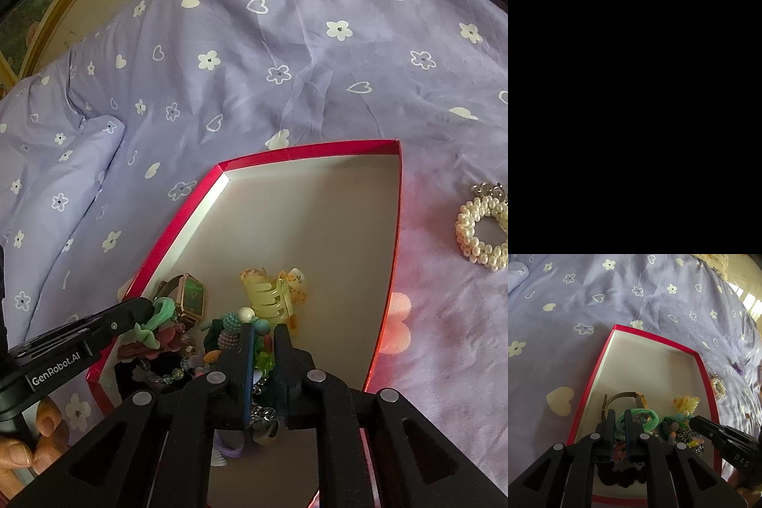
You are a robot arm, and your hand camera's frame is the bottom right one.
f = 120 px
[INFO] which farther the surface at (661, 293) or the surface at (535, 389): The surface at (661, 293).
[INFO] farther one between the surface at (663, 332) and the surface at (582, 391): The surface at (663, 332).
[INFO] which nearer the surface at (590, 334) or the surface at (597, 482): The surface at (597, 482).
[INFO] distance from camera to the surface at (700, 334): 382 mm.
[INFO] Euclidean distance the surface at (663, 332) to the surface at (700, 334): 188 mm.
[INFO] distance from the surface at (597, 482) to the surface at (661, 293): 513 mm.
